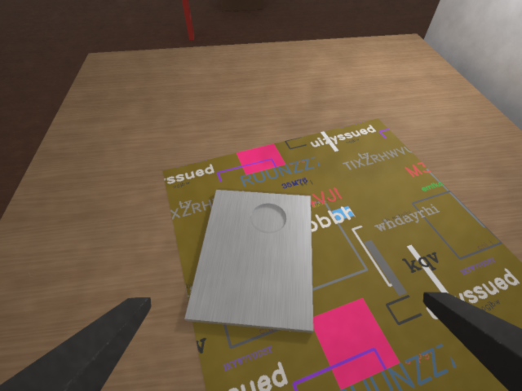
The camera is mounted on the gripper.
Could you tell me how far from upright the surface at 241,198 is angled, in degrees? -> 90 degrees
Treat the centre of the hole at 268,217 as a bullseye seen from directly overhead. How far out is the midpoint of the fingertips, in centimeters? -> 17 cm
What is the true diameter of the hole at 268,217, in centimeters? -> 5 cm
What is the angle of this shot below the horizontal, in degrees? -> 51 degrees
